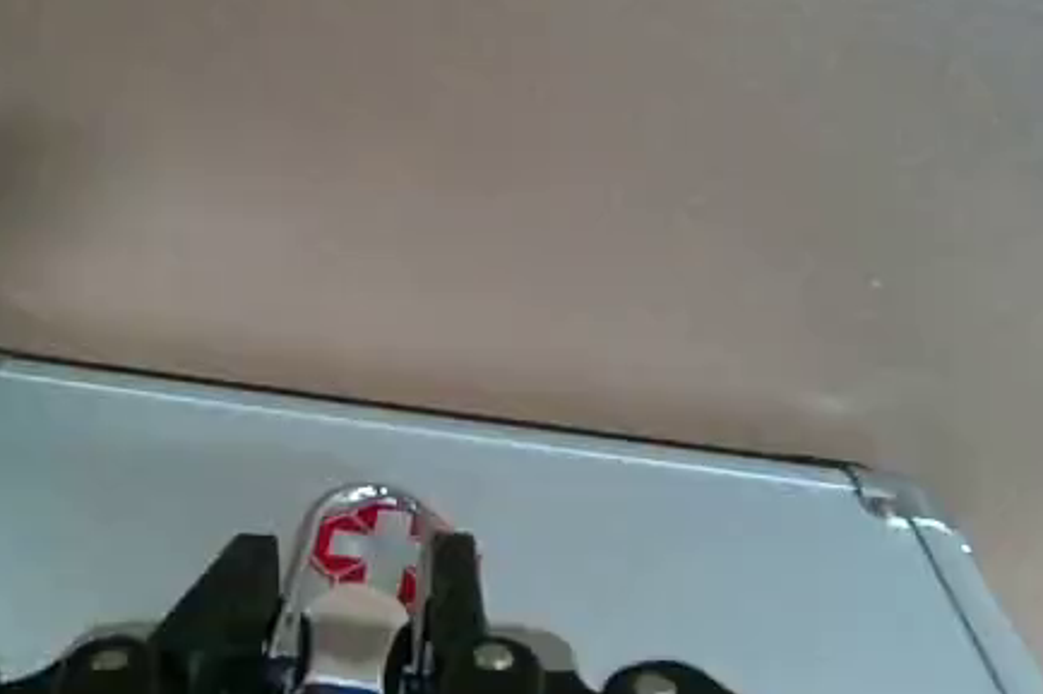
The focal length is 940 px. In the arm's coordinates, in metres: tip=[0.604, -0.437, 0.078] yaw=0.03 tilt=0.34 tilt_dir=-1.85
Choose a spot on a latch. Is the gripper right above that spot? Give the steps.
Latch: at (364, 558)
Spot straight below the gripper: (351, 581)
Error right in the image ≈ 0.000 m
Error up in the image ≈ -0.008 m, ignoring height (the point only appears above the landing spot because of the viewpoint)
Image right, in the arm's axes = (cos(yaw), sin(yaw)) = (cos(0.03), sin(0.03)) = (1.000, 0.030)
Image up, in the arm's axes = (-sin(yaw), cos(yaw)) = (-0.030, 1.000)
Move = error right × image right + error up × image up = 0.000 × (1.000, 0.030) + (-0.008) × (-0.030, 1.000) = (0.000, -0.008) m
Goal = tip + move = (0.604, -0.437) + (0.000, -0.008) = (0.604, -0.445) m
Distance to move = √(0.000² + (-0.008)²) = 0.008 m
Lined up (within 0.02 m)? 0.008 < 0.02, so yes
